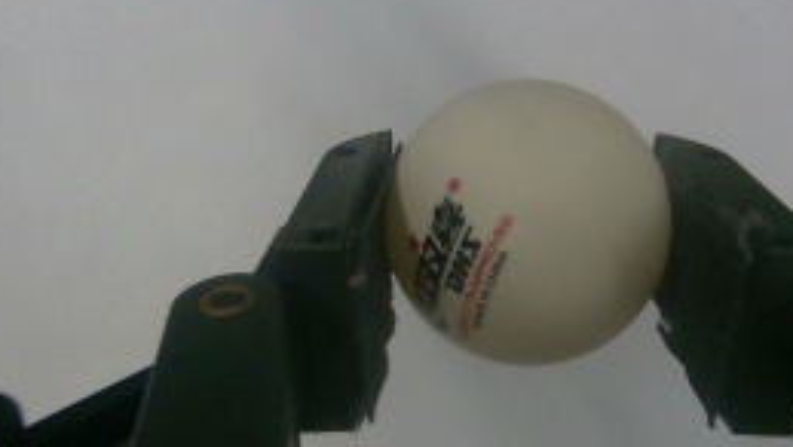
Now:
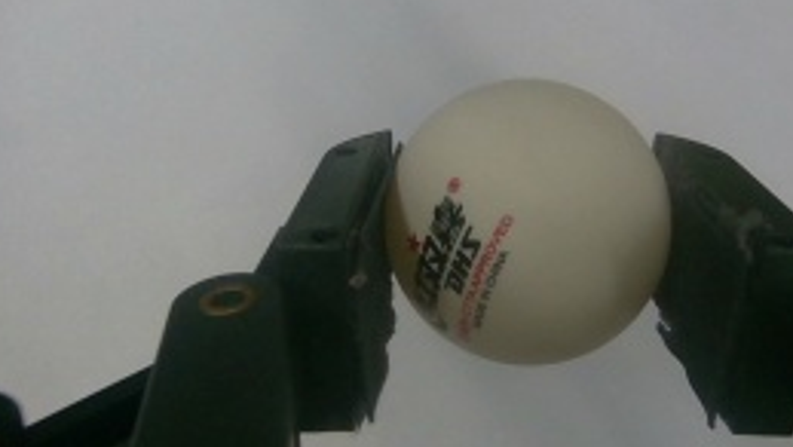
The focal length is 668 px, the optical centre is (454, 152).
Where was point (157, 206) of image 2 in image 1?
[154, 131]
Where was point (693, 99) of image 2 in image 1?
[695, 29]
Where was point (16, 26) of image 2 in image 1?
out of view
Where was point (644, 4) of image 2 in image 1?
out of view
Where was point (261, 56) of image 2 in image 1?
out of view
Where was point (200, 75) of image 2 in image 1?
[195, 2]
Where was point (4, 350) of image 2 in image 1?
[1, 271]
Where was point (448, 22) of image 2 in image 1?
out of view
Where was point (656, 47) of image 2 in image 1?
out of view
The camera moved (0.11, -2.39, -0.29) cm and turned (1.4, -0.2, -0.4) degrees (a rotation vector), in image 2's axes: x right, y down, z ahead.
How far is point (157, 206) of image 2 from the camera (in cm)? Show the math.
Same point in image 1: (154, 131)
Lens distortion: small
Without the rotation = (154, 131) rotated by (-1.4, 0.2, 0.4) degrees = (157, 145)
Shift in y = 145 - 206 = -61 px
Pixels from centre = 145 - 152 = -7 px
Depth = (focal length · move down - pixels from centre · move ahead) / shift = (668 · (-2.39) - (-7) · (-0.29)) / (-61) = (-1596.52 - 2.03) / (-61) = -1598.55 / (-61) = 26.2 cm
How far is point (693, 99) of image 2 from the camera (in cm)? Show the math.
Same point in image 1: (695, 29)
Lens distortion: small
Without the rotation = (695, 29) rotated by (-1.4, 0.2, 0.4) degrees = (697, 47)
Shift in y = 47 - 99 = -52 px
Pixels from centre = 47 - 152 = -105 px
Depth = (focal length · move down - pixels from centre · move ahead) / shift = (668 · (-2.39) - (-105) · (-0.29)) / (-52) = (-1596.52 - 30.45) / (-52) = -1626.97 / (-52) = 31.3 cm
